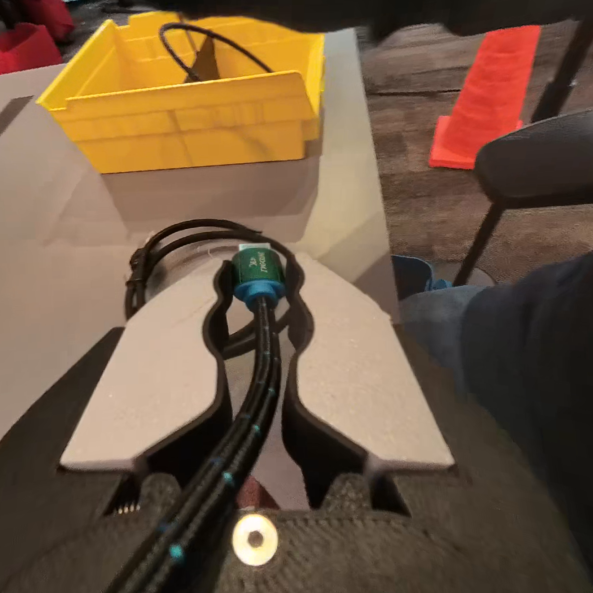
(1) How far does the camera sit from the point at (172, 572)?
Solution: Maybe 2 inches.
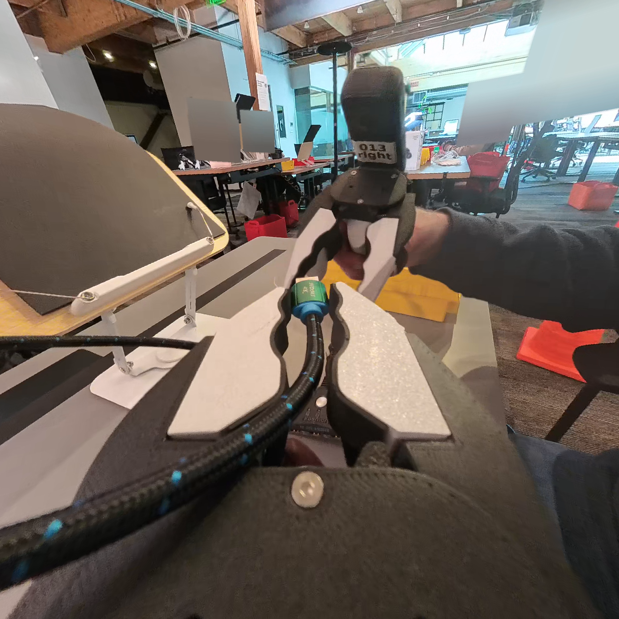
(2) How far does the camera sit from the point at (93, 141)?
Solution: Maybe 16 inches.
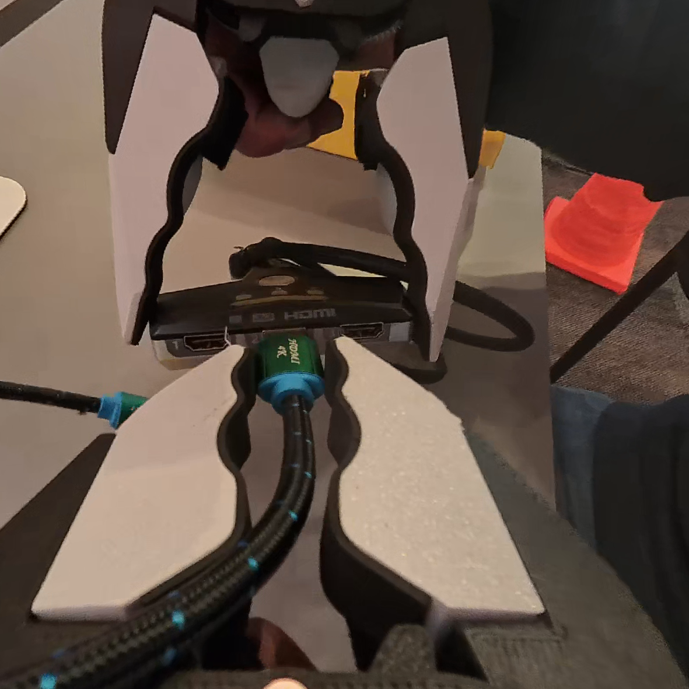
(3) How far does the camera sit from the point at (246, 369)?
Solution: Maybe 5 inches.
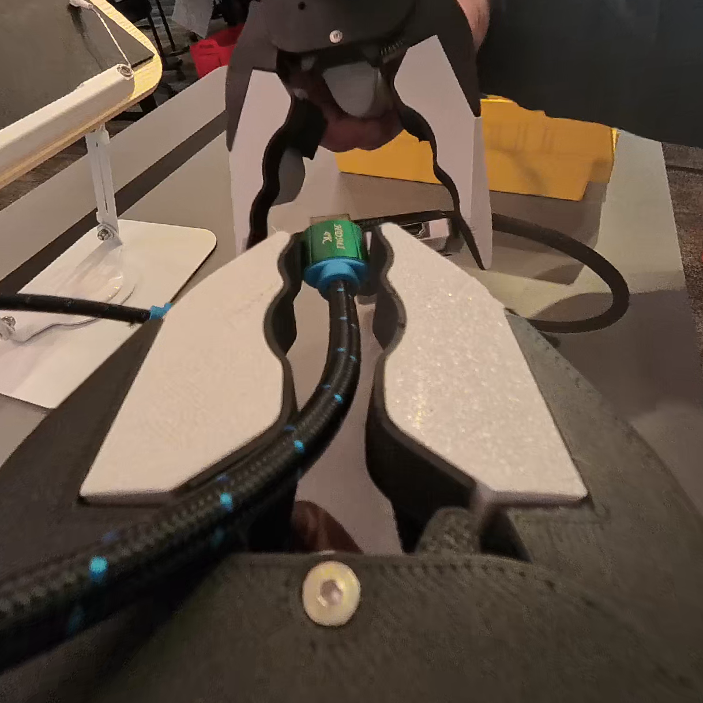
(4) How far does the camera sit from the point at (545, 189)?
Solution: Maybe 18 inches.
